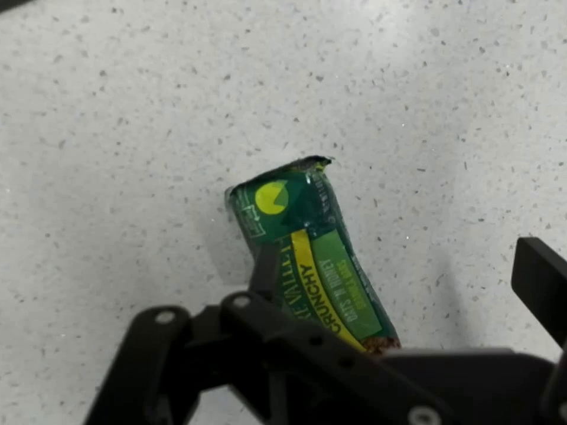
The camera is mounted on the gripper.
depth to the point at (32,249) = 21.4 cm
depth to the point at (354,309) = 19.1 cm
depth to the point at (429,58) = 19.2 cm
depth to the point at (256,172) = 20.4 cm
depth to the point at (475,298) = 21.6 cm
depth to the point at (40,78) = 19.8 cm
